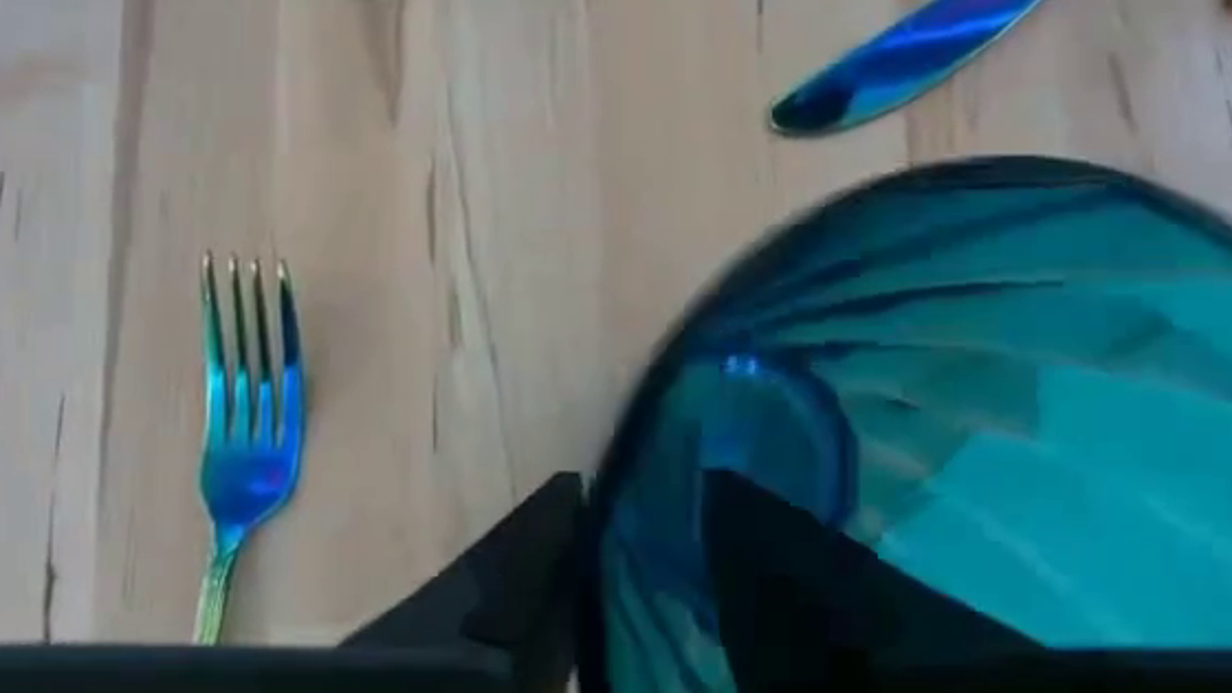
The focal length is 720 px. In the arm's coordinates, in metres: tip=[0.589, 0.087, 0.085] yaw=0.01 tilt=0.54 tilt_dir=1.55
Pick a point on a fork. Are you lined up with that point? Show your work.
Fork: at (243, 445)
Going straight down, the gripper lands at: (621, 512)
Error right in the picture ≈ -0.095 m
Error up in the picture ≈ 0.017 m
Picture right, in the arm's axes = (cos(yaw), sin(yaw)) = (cos(0.01), sin(0.01)) = (1.000, 0.010)
Picture up, in the arm's axes = (-sin(yaw), cos(yaw)) = (-0.010, 1.000)
Move = error right × picture right + error up × picture up = -0.095 × (1.000, 0.010) + 0.017 × (-0.010, 1.000) = (-0.095, 0.016) m
Goal = tip + move = (0.589, 0.087) + (-0.095, 0.016) = (0.494, 0.103) m
Distance to move = √((-0.095)² + 0.016²) = 0.096 m
Lined up (within 0.02 m)? 0.096 ≥ 0.02, so no
